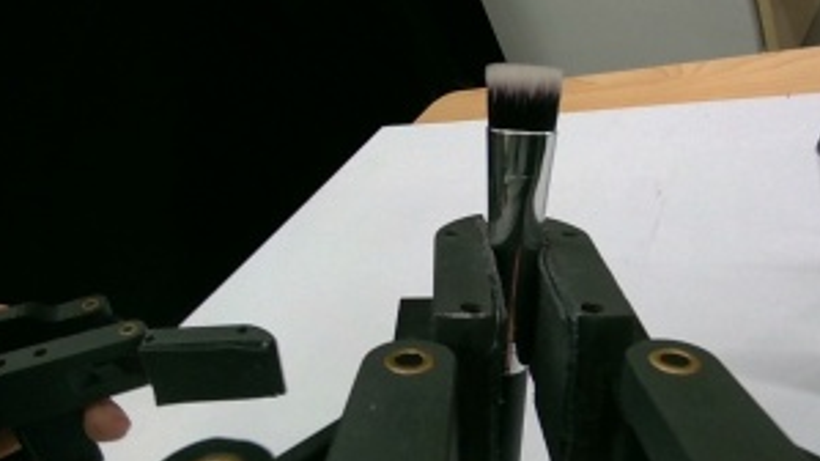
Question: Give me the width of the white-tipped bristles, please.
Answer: 1.1 centimeters

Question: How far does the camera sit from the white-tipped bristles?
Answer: 9.2 centimeters

